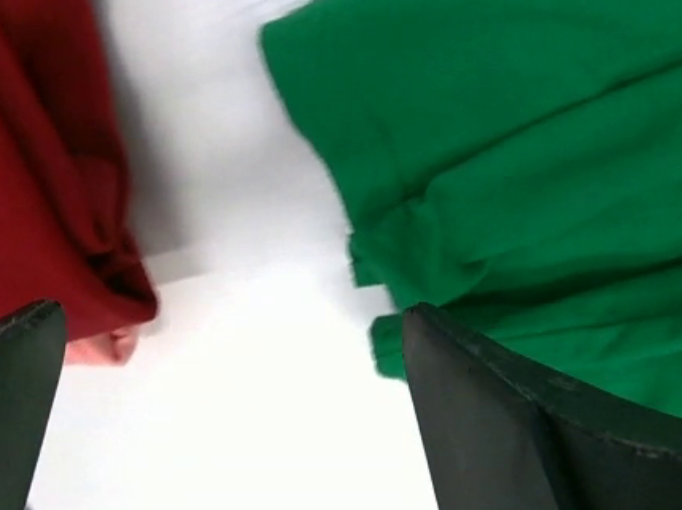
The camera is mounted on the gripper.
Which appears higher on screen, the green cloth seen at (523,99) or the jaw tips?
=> The green cloth seen at (523,99) is higher in the shot.
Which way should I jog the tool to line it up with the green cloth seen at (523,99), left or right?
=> Right, I think.
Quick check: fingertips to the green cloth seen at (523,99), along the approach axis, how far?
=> Estimated 4.3cm.
